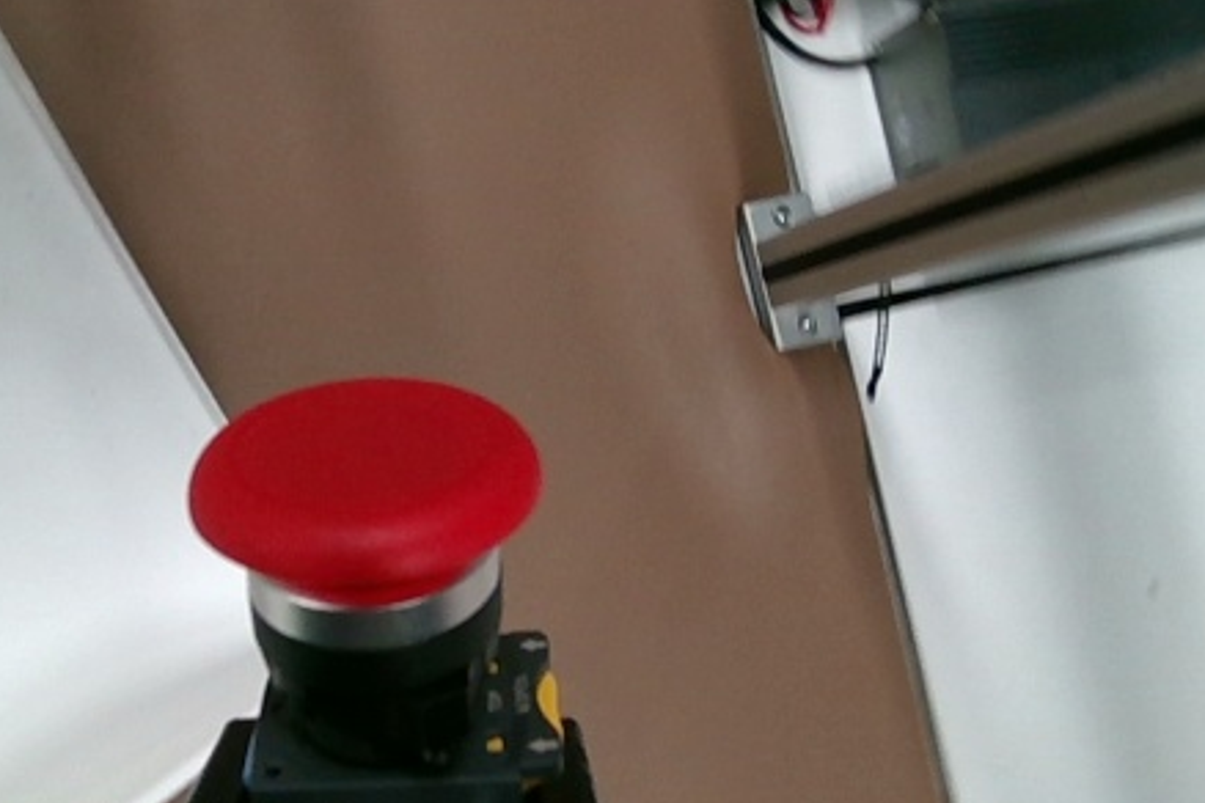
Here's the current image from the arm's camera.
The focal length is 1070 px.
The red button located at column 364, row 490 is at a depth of 11.3 centimeters.
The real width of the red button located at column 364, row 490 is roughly 3.8 centimeters.
